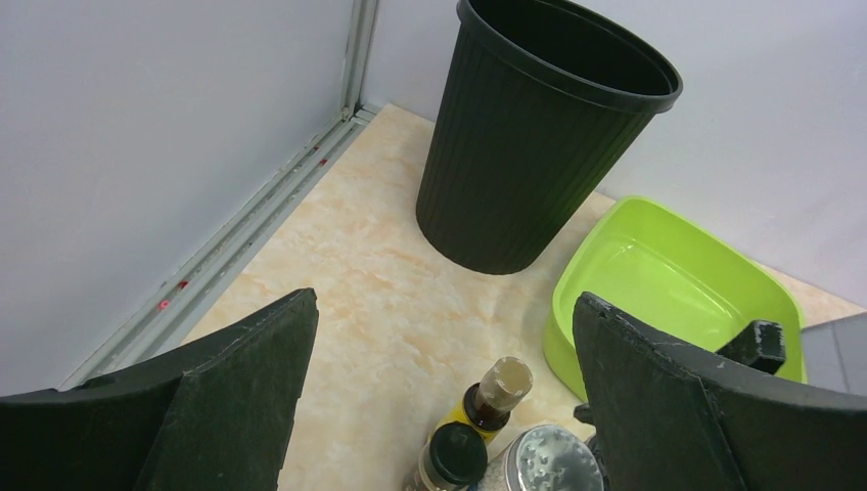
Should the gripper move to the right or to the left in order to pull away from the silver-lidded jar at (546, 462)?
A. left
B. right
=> A. left
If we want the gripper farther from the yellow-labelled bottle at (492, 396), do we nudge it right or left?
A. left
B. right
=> A. left
